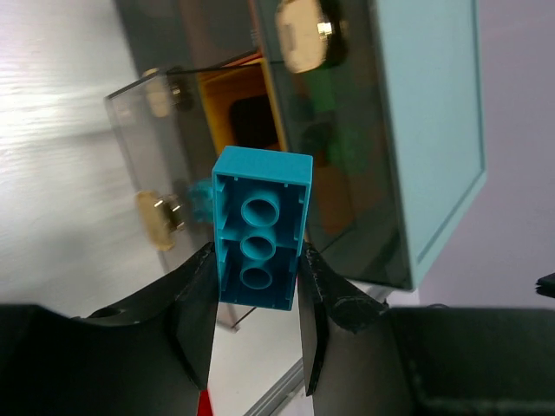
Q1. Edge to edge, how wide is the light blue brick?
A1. about 0.032 metres

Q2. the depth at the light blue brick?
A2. about 0.119 metres

